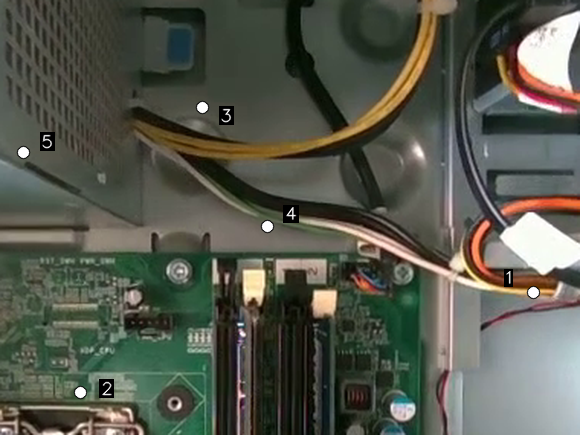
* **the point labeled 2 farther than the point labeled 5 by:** 106 mm
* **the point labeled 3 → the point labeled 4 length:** 47 mm
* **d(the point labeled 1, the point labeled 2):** 142 mm
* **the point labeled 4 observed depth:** 203 mm
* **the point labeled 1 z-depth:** 183 mm
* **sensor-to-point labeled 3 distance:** 209 mm
